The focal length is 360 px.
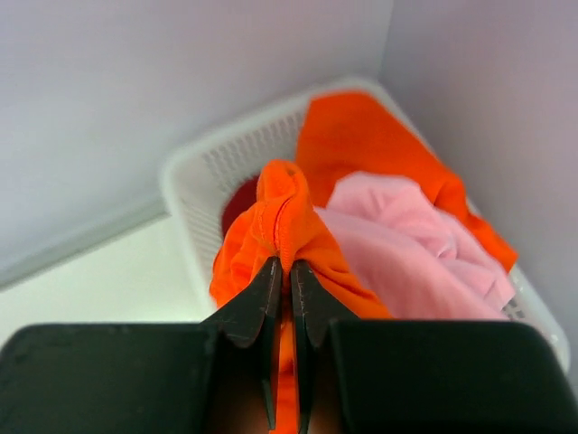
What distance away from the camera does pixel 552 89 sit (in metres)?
0.256

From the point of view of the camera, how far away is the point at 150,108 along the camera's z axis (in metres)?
0.366

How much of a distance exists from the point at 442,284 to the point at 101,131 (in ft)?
1.150

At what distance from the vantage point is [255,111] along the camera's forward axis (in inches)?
17.25

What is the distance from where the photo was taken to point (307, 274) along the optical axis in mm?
117

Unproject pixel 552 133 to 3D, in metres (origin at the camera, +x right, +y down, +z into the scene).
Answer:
(0.205, -0.063, 0.271)

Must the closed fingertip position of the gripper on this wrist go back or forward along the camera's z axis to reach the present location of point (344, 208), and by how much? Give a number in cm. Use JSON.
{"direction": "forward", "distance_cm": 15.3}

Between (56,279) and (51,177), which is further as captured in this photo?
(56,279)

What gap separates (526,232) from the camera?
0.339m

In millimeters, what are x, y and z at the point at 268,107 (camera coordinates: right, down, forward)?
(-19, -122, 400)

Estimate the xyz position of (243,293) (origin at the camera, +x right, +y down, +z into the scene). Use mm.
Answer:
(-12, 22, 101)

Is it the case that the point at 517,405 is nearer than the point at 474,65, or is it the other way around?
the point at 517,405

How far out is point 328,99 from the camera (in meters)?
0.386

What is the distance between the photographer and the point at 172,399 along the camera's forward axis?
0.033 metres

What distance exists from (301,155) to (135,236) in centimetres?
24.3

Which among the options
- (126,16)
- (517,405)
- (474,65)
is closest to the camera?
(517,405)

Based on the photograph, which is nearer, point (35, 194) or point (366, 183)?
point (366, 183)

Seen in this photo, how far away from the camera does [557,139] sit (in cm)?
26.9

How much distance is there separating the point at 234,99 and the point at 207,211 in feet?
0.433

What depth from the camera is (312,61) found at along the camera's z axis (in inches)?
16.07

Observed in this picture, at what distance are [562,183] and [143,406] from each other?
1.126 ft

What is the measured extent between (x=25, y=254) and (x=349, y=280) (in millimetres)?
510

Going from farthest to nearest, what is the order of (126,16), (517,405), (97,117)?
1. (97,117)
2. (126,16)
3. (517,405)

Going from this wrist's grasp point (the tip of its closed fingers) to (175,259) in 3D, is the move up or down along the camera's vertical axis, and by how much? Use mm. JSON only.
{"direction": "down", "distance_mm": 34}

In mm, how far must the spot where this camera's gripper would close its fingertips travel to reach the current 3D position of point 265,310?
63

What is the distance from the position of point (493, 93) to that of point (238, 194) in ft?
0.888

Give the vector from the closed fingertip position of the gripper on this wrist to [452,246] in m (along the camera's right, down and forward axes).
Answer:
(0.128, 0.003, 0.124)
